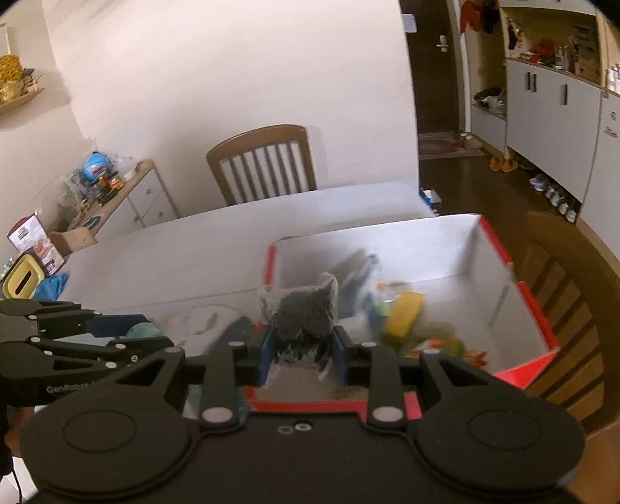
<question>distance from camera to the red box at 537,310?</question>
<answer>20.6 cm</answer>
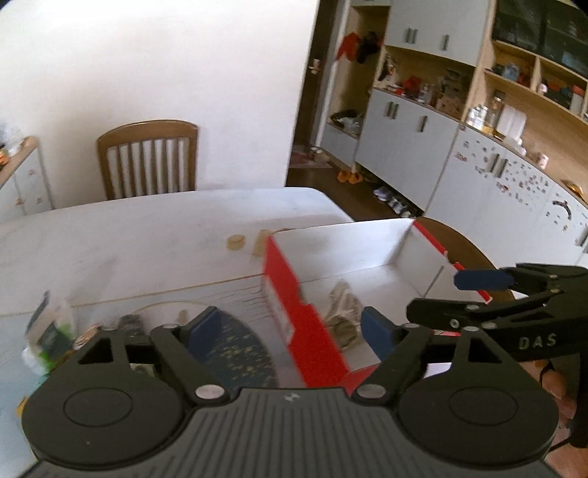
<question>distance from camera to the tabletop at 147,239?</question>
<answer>46.7 cm</answer>
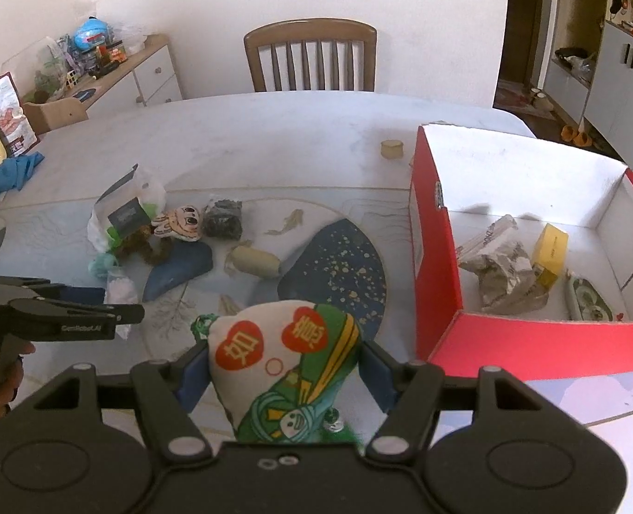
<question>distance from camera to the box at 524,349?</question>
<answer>19.8 cm</answer>
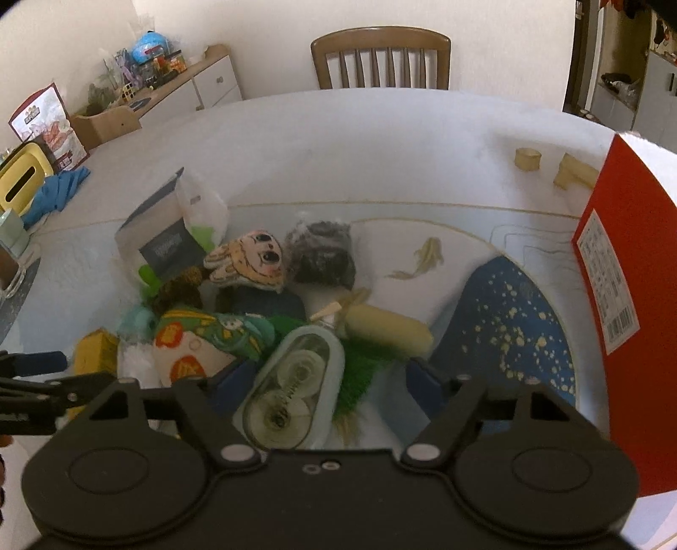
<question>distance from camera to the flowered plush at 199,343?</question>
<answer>15.8 cm</answer>
